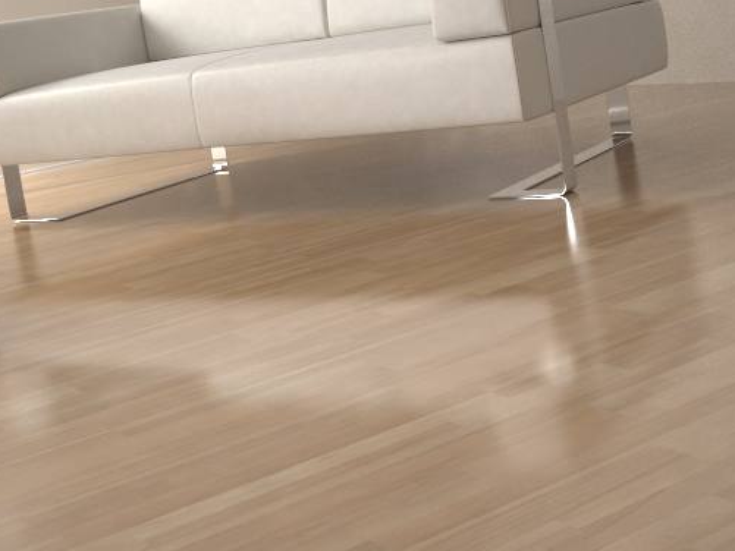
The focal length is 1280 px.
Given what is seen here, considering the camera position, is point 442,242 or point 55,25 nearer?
point 442,242

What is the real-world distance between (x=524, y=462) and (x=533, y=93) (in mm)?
1450

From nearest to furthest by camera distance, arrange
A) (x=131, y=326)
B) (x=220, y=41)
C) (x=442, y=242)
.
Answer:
(x=131, y=326) → (x=442, y=242) → (x=220, y=41)

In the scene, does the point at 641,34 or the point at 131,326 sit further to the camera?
the point at 641,34

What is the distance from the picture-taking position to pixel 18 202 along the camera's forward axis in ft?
12.5

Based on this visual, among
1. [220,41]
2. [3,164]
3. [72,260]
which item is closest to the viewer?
[72,260]

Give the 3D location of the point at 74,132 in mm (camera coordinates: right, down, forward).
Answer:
(-764, -374, 3357)

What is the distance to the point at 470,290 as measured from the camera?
2.11m

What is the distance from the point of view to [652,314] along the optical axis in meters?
1.80

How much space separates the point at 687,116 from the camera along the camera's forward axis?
12.3 feet

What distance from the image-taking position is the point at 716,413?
1.40 m

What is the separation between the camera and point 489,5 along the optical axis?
2613 millimetres

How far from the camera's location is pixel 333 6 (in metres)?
3.55

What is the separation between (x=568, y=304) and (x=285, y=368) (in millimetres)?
432

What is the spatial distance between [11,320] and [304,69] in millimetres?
880

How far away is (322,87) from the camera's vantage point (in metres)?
2.89

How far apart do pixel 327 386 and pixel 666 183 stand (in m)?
1.27

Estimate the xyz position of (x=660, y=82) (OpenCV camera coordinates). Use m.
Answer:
(1.10, -0.72, 4.73)

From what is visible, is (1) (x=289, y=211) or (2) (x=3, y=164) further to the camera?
(2) (x=3, y=164)

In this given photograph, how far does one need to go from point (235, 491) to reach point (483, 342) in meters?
0.51

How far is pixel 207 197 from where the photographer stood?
3.68 metres

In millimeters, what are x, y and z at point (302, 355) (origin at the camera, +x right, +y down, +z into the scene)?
(-92, 113, 1896)

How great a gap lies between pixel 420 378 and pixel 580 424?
1.00 feet
